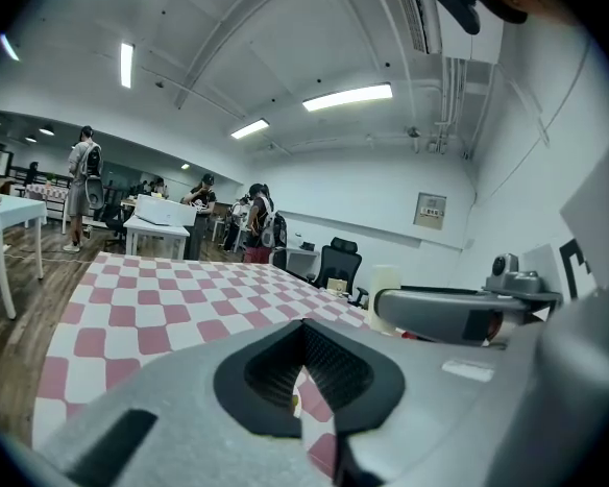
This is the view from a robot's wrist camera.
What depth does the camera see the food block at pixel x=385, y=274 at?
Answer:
Somewhere near 0.4 feet.
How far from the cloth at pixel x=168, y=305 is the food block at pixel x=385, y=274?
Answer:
~1.7 feet
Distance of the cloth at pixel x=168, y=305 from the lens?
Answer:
It's roughly 1.1 feet from the lens.
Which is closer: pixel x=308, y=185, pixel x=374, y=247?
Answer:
Pixel x=374, y=247, by the look of it.
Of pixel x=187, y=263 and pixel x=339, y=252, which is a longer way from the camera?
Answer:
Pixel x=339, y=252, I'd say.
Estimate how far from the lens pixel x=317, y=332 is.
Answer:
Somewhere near 0.3 feet.
